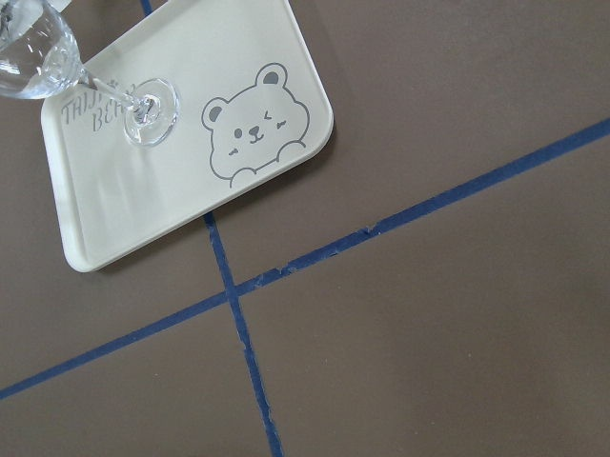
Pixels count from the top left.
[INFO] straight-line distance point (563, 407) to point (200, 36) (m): 0.427
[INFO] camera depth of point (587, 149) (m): 0.285
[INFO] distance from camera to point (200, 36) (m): 0.429
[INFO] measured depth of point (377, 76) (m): 0.351
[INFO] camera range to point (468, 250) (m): 0.306
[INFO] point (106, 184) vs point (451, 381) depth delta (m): 0.155
